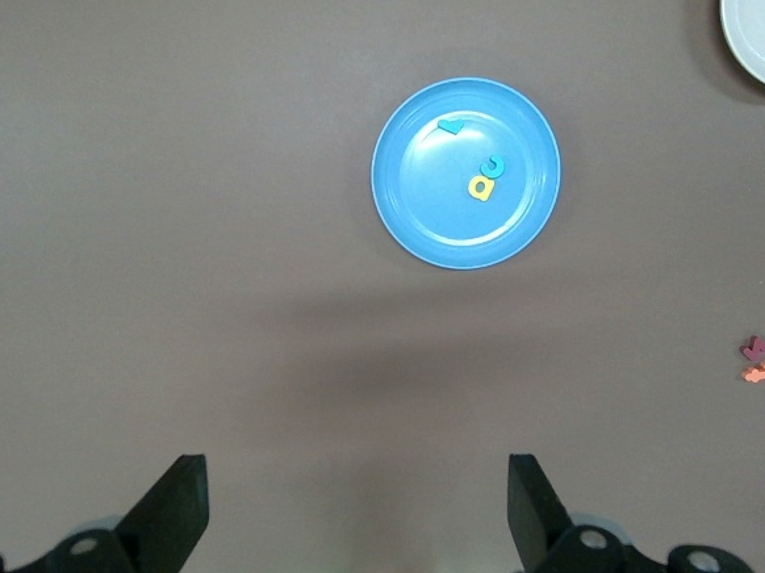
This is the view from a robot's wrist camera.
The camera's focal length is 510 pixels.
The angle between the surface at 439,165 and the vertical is 89°.
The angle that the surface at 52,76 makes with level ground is 0°.
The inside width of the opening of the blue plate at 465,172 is 185 mm.
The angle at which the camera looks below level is 78°.
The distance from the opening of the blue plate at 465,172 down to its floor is 17 mm.
